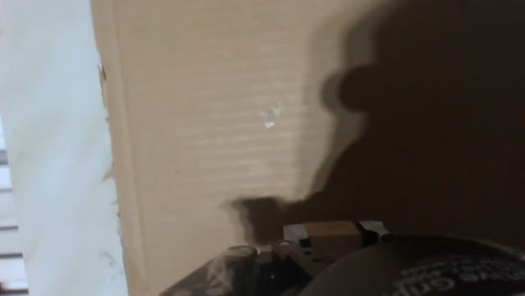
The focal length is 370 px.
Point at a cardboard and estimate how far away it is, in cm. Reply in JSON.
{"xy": [234, 128], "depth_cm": 23.5}
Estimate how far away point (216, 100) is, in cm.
23.4
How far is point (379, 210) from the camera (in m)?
0.23
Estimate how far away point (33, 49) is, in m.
0.24
